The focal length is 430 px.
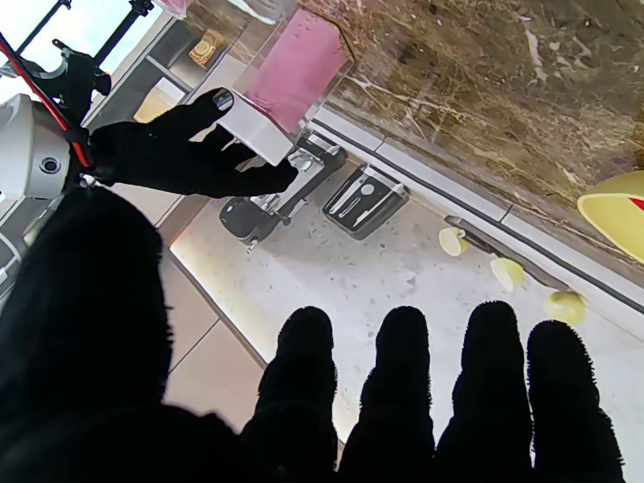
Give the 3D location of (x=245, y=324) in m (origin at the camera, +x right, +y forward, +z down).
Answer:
(-0.106, 0.630, 0.119)

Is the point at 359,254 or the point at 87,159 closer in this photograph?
the point at 87,159

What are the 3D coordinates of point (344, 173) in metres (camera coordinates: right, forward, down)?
(0.038, 0.688, -0.109)

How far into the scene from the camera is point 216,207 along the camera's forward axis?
749 mm

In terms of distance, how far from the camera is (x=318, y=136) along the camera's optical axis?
74.7 centimetres

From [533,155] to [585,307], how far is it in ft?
0.735

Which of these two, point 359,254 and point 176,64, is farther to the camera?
point 176,64

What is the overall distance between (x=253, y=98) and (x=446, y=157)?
0.746 ft

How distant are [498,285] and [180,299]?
0.499 metres

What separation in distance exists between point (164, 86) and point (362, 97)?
23.68 inches

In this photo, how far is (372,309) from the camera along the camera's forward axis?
556 mm

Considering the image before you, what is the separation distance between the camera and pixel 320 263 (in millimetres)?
626

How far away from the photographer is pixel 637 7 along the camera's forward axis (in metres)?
0.164

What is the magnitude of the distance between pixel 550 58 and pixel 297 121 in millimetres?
248

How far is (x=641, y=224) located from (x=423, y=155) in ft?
0.987

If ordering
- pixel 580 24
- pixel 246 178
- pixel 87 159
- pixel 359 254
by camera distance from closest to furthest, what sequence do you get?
pixel 580 24 < pixel 87 159 < pixel 246 178 < pixel 359 254

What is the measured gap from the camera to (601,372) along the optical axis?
417 mm

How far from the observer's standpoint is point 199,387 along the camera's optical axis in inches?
25.87

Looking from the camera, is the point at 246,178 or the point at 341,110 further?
the point at 341,110

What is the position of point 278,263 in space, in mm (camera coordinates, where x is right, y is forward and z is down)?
(-63, 656, 33)

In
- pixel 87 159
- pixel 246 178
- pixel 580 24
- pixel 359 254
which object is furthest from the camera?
pixel 359 254

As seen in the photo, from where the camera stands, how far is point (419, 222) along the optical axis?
0.595 metres

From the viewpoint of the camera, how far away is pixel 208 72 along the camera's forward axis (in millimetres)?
919
